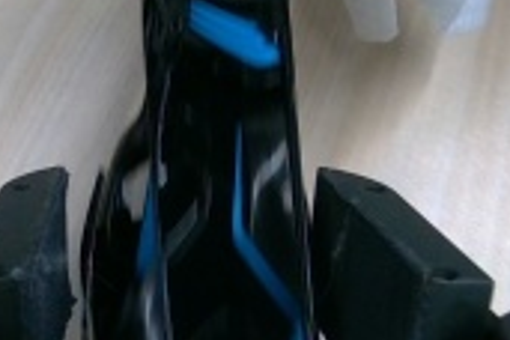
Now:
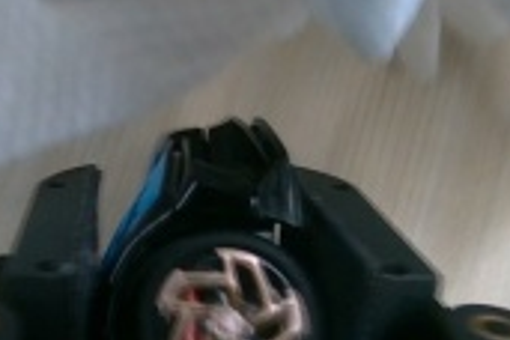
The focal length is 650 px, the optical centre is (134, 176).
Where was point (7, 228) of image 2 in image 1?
[40, 28]
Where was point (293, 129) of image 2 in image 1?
out of view
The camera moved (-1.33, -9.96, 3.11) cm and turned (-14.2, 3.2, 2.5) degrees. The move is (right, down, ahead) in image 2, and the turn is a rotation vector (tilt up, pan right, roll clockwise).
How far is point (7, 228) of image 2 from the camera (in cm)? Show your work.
Match in image 1: (40, 28)
Lens distortion: small
Without the rotation = (40, 28) rotated by (14.2, -3.2, -2.5) degrees = (-19, -152)
Shift in y = -152 - 228 = -380 px
Pixels from centre = -152 - 176 = -328 px
Depth = (focal length * move down - pixels from centre * move ahead) / shift = (650 * (-9.96) - (-328) * 3.11) / (-380) = (-6474 - (-1020.08)) / (-380) = -5453.92 / (-380) = 14.4 cm
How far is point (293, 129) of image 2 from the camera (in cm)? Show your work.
Match in image 1: out of view, so can't triangulate
Depth by eye: about 14.8 cm
